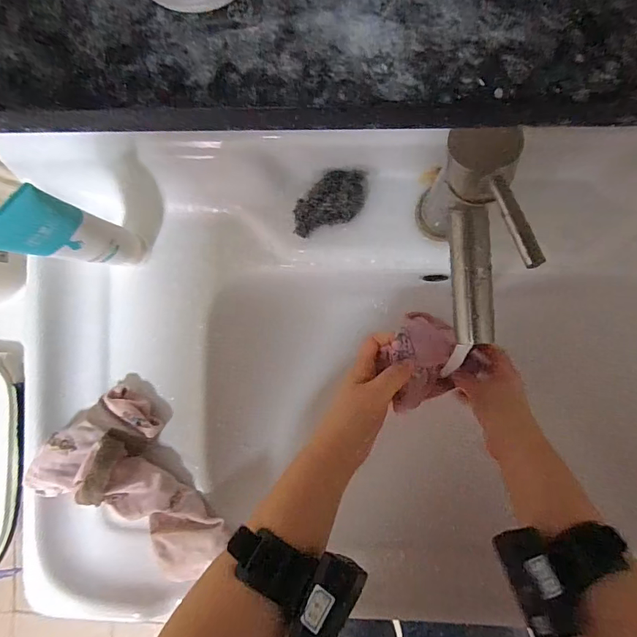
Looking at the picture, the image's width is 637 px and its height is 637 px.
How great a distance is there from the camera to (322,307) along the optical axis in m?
0.484

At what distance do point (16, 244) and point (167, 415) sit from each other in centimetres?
21.8

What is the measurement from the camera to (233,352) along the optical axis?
1.552ft

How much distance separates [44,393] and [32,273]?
0.386 feet

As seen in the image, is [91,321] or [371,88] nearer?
[371,88]

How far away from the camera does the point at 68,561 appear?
0.442m

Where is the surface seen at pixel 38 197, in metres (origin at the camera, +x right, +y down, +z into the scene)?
(-0.195, -0.085, 0.309)

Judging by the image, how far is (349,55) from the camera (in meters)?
0.122

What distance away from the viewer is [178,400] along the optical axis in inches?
18.31

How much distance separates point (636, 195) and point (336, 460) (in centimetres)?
37.9

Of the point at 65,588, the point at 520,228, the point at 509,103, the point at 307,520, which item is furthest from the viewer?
the point at 65,588

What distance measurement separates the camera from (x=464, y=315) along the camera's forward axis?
307 millimetres

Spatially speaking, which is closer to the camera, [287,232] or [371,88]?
[371,88]

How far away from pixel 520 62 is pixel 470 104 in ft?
0.057

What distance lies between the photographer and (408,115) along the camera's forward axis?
122mm

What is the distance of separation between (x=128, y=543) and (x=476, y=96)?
1.706 feet

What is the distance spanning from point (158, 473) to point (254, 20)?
42.3 centimetres

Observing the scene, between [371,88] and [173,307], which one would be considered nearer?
[371,88]

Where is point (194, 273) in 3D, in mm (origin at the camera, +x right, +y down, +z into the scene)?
(-130, -48, 458)

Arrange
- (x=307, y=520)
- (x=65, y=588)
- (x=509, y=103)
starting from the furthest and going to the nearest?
(x=65, y=588)
(x=307, y=520)
(x=509, y=103)

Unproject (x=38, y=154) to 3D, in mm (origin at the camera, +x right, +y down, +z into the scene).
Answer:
(-259, -153, 409)

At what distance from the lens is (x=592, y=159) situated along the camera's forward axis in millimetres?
383

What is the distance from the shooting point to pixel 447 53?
11.7 centimetres
